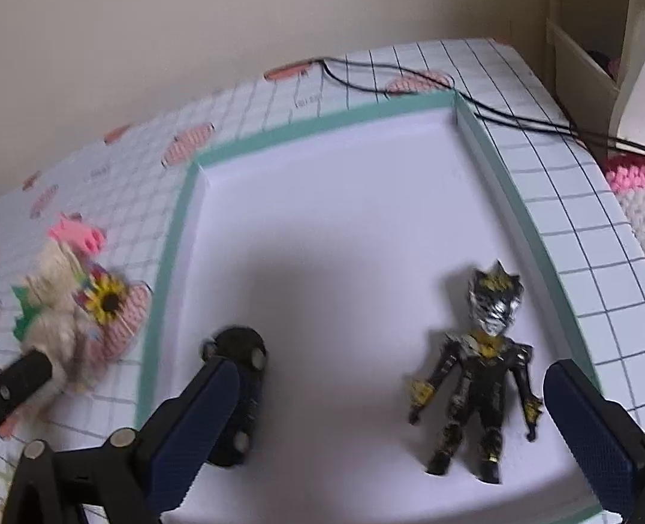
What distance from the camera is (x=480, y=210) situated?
0.224m

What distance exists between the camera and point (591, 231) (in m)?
0.193

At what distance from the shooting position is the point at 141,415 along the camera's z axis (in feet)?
0.614

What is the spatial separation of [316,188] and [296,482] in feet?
0.653

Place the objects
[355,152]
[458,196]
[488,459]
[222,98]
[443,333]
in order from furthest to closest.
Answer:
[222,98]
[355,152]
[458,196]
[443,333]
[488,459]

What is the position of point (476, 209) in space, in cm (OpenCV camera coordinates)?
(9.9, -3.4, 22.5)

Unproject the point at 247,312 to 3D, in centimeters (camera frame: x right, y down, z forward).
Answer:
(-4.8, 3.2, 23.1)

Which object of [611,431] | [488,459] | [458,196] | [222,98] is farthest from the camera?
[222,98]

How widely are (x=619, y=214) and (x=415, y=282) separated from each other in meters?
0.155

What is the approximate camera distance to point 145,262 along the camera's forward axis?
0.934ft

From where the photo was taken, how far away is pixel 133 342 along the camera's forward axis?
0.245m

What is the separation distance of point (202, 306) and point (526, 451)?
0.213 meters

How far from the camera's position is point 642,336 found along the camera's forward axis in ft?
0.484

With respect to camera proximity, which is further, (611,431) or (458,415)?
(458,415)

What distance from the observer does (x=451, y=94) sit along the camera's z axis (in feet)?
0.863

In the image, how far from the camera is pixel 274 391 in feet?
0.648

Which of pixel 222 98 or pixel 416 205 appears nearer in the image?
pixel 416 205

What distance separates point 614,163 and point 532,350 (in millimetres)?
194

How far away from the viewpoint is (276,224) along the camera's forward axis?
10.42 inches

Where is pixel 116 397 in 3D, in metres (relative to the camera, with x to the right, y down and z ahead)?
(-0.151, 0.096, 0.223)

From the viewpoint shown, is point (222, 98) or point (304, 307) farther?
point (222, 98)

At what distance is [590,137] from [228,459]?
34.3cm

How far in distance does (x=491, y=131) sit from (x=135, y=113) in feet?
1.616
